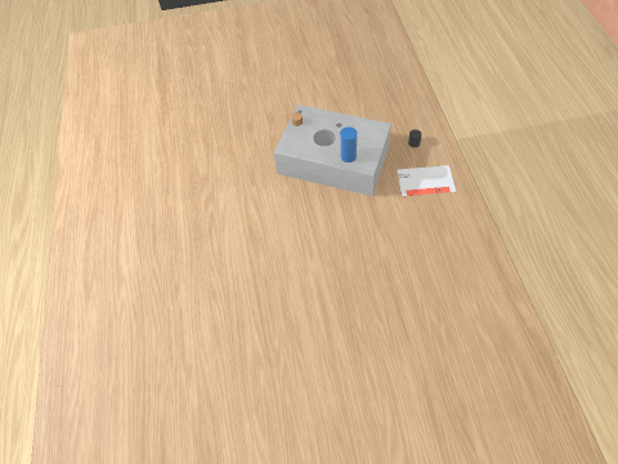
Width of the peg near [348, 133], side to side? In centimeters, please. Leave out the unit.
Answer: 2.5
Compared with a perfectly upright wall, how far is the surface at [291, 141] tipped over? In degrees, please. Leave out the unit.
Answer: 90
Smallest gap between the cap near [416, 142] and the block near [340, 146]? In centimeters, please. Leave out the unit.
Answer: 3.2
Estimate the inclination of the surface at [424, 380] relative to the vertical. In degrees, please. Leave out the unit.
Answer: 90
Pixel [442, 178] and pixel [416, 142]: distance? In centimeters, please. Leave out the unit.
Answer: 7.7
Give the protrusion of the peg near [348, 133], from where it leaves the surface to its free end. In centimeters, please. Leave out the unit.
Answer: 5.4
